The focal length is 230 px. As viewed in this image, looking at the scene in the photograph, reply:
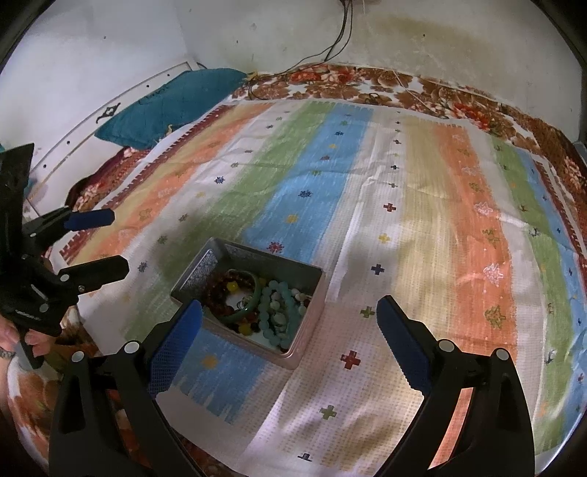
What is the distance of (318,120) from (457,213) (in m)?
0.43

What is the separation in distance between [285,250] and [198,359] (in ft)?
0.60

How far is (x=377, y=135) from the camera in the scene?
0.47 meters

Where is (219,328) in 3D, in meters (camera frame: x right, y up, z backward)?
(-0.068, -0.082, -0.191)

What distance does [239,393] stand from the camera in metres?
0.19

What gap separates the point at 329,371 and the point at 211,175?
1.413 ft

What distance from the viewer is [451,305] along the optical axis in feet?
0.73

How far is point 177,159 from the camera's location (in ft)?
1.80

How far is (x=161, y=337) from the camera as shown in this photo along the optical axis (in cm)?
7.1

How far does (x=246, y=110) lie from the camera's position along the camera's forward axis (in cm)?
69.6

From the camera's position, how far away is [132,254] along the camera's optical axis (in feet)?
1.09

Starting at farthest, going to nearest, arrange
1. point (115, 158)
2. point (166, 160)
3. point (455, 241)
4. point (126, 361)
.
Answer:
point (115, 158)
point (166, 160)
point (455, 241)
point (126, 361)

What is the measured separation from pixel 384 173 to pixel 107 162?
3.245 ft

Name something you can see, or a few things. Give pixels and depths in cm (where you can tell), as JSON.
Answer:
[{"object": "teal pillow", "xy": [169, 106], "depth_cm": 65.9}, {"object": "grey metal tin", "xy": [217, 257], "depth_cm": 26.7}, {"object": "striped cloth", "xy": [422, 206], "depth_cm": 31.8}, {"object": "dark red bead bracelet", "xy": [220, 290]}, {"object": "floral bedspread", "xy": [367, 84], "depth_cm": 68.9}, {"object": "green bangle", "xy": [255, 297]}]

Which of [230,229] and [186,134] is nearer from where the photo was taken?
[230,229]

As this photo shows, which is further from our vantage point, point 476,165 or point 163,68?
point 163,68

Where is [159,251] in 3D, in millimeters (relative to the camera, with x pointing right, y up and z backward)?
(-222, -19, -328)

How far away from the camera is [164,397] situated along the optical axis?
18.2 cm
